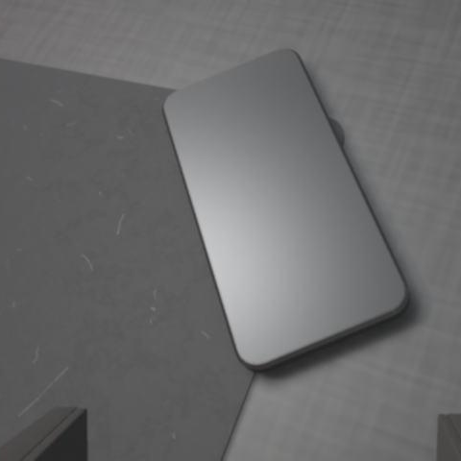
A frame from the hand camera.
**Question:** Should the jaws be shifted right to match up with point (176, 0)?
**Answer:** no

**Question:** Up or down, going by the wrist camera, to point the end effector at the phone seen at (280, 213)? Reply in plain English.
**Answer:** Up, toward the phone seen at (280, 213).

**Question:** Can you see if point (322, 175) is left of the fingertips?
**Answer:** no

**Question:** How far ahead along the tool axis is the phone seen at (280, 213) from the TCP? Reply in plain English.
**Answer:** Close to 144mm.

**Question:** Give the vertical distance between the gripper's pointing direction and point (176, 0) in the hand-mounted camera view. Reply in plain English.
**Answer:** Jog 142mm up.

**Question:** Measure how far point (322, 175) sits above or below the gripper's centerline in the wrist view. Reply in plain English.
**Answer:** 49mm up in the tool frame.

